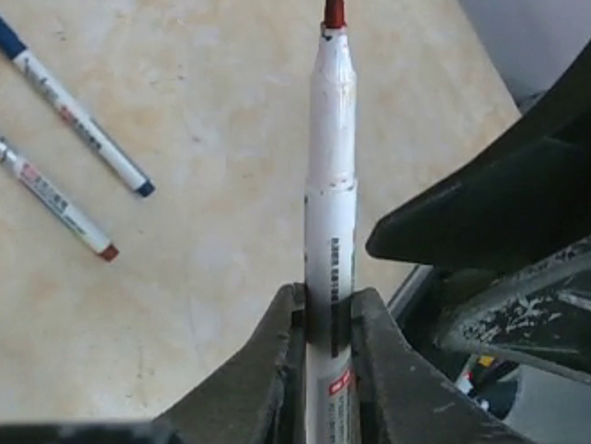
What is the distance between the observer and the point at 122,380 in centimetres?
37.4

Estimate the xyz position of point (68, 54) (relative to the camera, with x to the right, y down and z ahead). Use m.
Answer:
(-0.126, -0.094, 0.396)

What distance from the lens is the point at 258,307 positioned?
44.2 cm

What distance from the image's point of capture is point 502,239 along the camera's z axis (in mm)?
238

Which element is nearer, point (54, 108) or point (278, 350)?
point (278, 350)

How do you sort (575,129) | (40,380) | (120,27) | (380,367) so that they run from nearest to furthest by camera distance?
(380,367) → (575,129) → (40,380) → (120,27)

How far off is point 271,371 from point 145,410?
0.993 ft

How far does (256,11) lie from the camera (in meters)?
0.50

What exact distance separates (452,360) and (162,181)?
0.26 meters

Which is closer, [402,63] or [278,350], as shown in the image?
[278,350]

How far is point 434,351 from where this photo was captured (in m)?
0.52

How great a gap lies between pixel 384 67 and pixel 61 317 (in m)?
0.34

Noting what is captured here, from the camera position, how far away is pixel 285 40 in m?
0.51

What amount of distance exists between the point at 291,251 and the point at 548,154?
0.26 meters

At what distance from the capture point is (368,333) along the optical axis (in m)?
0.12

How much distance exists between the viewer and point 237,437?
0.07 m

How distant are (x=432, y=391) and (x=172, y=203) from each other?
13.48 inches

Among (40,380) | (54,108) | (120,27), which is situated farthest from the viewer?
(120,27)

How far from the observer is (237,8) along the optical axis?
484 millimetres

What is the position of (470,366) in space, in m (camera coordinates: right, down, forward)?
(0.139, 0.114, 0.549)

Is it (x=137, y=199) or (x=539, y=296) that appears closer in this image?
(x=539, y=296)

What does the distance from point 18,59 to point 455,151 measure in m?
0.38

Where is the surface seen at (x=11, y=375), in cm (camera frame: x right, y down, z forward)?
(-13.5, 7.3, 34.0)
